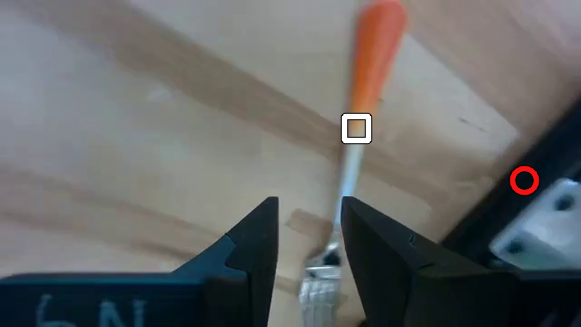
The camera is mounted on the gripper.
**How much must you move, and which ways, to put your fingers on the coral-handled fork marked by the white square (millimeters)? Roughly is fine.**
19 to the right, 23 up, 32 forward

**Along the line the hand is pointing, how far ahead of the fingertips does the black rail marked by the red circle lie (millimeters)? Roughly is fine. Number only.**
47

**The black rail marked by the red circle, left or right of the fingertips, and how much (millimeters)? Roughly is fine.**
115 to the right

